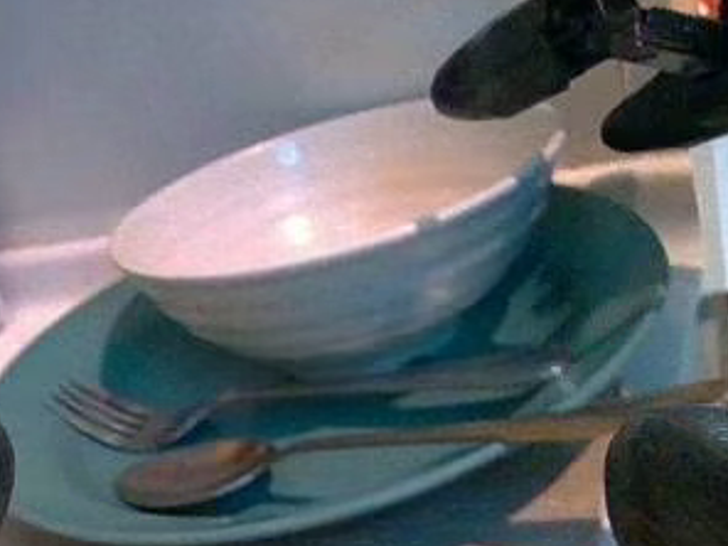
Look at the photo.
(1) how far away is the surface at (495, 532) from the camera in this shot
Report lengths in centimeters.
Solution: Roughly 26.6cm.
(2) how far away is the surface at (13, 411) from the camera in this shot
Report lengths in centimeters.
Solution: Roughly 34.5cm.
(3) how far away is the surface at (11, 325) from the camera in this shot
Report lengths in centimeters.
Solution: Roughly 51.7cm.
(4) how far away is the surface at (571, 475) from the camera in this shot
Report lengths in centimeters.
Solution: Roughly 28.0cm.
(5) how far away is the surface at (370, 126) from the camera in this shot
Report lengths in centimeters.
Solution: Roughly 41.2cm.
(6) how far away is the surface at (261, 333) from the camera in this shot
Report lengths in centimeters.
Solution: Roughly 30.6cm.
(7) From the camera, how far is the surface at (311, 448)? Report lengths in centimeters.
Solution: Roughly 29.7cm.
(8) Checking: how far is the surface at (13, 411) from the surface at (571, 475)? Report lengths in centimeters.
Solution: Roughly 19.3cm.
